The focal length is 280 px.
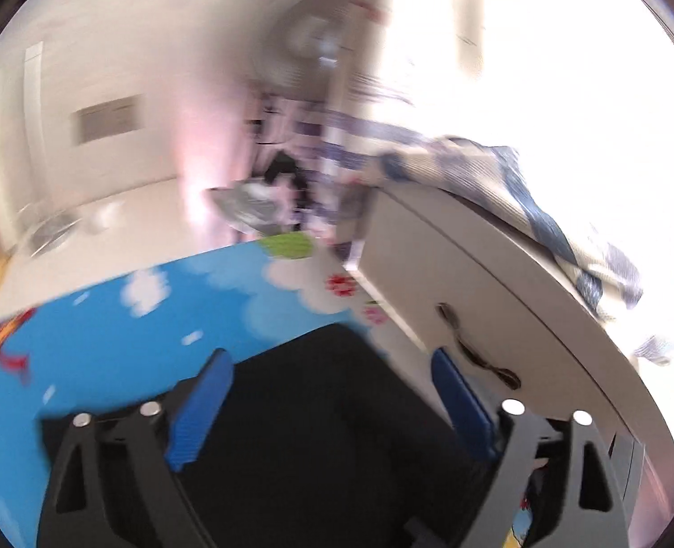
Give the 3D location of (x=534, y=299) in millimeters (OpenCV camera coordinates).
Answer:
(169, 21, 191)

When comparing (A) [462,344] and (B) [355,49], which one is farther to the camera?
(B) [355,49]

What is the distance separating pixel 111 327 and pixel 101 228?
30.8cm

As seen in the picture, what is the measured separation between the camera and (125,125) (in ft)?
1.43

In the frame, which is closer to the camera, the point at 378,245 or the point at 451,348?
the point at 451,348

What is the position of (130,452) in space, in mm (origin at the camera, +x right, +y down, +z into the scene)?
(-52, 45, 44)

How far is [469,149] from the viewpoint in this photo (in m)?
0.21

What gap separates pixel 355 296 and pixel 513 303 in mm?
200

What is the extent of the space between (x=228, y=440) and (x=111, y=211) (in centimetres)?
53.4

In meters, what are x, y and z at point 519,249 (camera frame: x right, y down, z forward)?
(0.152, -0.021, 0.193)

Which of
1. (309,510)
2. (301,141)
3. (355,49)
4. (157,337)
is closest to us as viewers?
(309,510)

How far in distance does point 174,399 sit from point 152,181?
716 millimetres

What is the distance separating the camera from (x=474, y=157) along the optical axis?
0.685ft

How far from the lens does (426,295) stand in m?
0.30

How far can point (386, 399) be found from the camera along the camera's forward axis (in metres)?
0.18

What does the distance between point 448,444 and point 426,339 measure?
0.527 ft

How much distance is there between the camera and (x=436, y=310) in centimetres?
29.4

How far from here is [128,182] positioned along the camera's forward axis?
20.73 inches

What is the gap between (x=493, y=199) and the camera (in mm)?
199

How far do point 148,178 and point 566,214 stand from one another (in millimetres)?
813

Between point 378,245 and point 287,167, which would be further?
point 287,167

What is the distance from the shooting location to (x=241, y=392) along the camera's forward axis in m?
0.18

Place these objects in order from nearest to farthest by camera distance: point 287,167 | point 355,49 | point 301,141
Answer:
point 355,49
point 287,167
point 301,141
